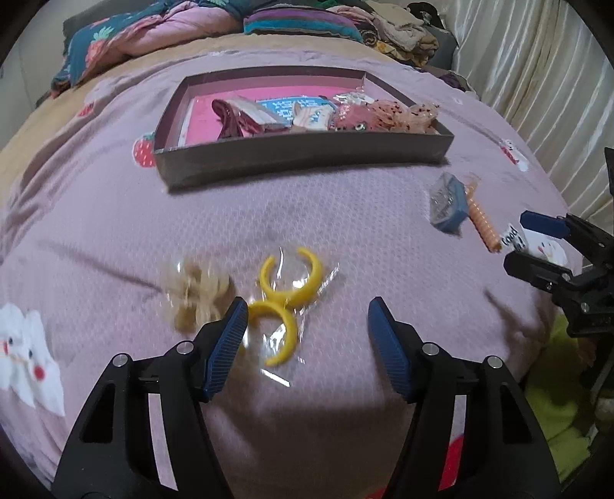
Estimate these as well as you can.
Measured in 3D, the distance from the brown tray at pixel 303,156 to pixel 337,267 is 9.6 cm.
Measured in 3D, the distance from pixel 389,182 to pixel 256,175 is 11.5 cm.
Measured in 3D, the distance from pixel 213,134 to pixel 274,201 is 12.1 cm.
